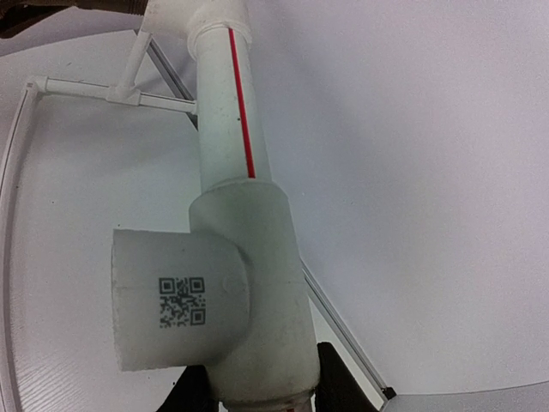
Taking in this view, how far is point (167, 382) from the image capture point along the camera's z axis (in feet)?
1.207

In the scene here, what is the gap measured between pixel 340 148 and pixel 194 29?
371 mm

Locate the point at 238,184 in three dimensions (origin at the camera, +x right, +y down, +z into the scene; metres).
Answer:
(-0.009, -0.006, 0.085)

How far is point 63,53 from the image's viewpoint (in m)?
0.486

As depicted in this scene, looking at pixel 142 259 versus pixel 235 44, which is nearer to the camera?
pixel 142 259

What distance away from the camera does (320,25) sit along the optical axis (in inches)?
15.36

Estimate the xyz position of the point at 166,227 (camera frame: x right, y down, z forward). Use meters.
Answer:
(-0.170, 0.034, 0.475)

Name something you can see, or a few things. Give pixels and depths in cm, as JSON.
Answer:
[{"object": "QR code", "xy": [182, 302], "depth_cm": 6.0}, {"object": "white pipe", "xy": [257, 343], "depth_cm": 6.7}]

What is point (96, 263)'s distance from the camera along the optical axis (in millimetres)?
388

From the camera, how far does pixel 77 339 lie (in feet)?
1.072

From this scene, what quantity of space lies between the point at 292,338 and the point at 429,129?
1.243 ft

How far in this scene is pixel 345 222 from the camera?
0.509m

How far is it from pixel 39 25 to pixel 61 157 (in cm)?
35.2

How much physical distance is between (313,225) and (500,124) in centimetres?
37.3

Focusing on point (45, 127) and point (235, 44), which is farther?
point (45, 127)

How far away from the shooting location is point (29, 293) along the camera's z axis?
312 millimetres

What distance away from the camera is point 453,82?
30.4cm

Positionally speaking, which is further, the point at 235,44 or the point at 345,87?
the point at 345,87
